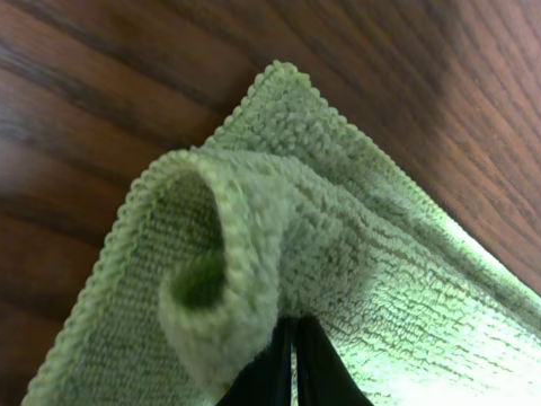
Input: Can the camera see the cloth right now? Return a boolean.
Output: True
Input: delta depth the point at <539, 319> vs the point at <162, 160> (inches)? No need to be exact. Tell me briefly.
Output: The point at <539, 319> sits 4 in further back.
